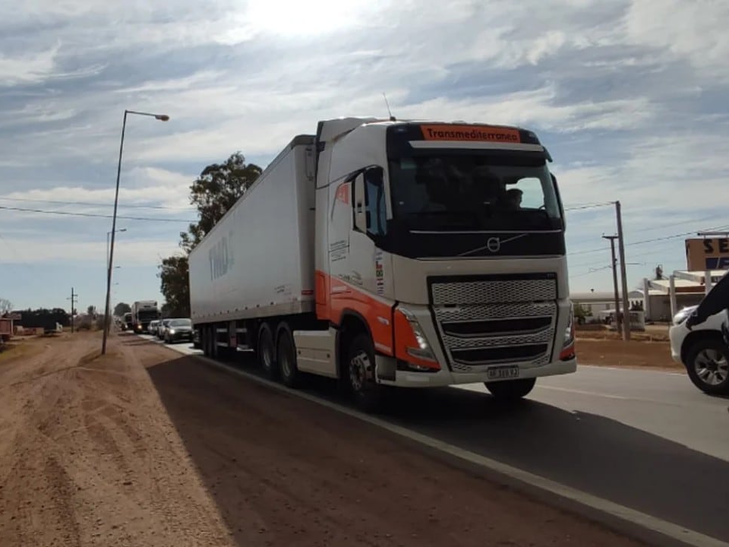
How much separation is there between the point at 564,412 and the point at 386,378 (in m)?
2.41

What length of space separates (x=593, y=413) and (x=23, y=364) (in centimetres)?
2187

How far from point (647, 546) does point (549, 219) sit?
4.84 m

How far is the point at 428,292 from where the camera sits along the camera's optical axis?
760 cm

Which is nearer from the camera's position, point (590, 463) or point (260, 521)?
point (260, 521)

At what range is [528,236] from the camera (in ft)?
26.4

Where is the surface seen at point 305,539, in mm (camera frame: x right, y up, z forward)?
(-370, -1668, 4211)

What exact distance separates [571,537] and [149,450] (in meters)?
4.39

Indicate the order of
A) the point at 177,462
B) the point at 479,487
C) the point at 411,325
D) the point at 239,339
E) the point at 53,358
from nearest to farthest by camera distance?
the point at 479,487
the point at 177,462
the point at 411,325
the point at 239,339
the point at 53,358

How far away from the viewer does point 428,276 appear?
7605 mm

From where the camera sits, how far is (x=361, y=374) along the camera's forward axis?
349 inches

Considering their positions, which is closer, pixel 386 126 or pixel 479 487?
pixel 479 487

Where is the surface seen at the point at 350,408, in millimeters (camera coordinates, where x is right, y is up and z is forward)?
(-199, -1878, 9390)

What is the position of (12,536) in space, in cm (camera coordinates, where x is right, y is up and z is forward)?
(-233, -174, 437)

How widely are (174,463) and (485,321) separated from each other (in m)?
3.69

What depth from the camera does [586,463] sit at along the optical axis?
5992 mm

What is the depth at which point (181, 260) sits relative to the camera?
205 feet

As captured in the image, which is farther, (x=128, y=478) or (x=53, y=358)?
(x=53, y=358)

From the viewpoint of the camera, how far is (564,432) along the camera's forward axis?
732 centimetres

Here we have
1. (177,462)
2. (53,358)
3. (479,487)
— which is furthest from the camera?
(53,358)

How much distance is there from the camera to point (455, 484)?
5.37 meters

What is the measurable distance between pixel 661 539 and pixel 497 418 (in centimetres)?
415

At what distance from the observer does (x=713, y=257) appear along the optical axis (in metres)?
44.6
